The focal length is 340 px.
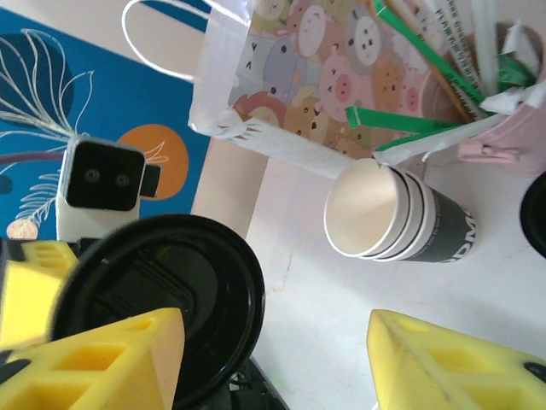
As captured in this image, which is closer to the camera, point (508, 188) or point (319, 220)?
point (508, 188)

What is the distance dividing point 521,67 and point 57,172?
70.7cm

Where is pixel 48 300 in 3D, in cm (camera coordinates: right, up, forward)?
(-8.5, -3.6, 12.6)

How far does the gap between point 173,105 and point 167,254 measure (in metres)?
0.630

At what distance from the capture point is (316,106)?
0.315m

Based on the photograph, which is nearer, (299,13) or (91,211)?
(91,211)

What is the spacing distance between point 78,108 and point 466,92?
25.22 inches

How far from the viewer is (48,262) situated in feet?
0.467

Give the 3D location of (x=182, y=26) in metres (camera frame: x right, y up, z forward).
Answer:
(-0.184, 0.369, 0.687)

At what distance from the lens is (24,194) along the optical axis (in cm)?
61.5

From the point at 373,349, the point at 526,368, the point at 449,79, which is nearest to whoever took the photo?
the point at 526,368

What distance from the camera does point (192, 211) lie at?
773 mm

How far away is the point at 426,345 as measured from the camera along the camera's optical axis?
70 millimetres

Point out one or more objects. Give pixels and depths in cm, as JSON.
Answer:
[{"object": "lid", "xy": [171, 282], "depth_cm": 14.9}]

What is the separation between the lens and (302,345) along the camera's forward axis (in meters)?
0.536

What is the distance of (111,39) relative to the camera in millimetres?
633

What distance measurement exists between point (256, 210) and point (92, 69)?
16.99 inches

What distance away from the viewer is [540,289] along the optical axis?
28.6 centimetres
